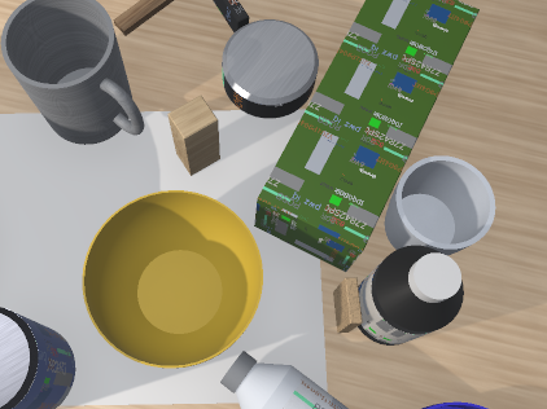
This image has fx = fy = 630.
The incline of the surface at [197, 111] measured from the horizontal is 0 degrees.
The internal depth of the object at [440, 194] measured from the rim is 6.2 centimetres.
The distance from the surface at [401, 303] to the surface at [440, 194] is 15.7 centimetres.
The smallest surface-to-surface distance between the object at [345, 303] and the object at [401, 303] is 0.5 centimetres.
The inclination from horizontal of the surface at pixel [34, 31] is 89 degrees.
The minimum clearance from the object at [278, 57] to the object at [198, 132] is 4.0 centimetres.
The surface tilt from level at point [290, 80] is 0 degrees.
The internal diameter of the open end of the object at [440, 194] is 6.7 centimetres.
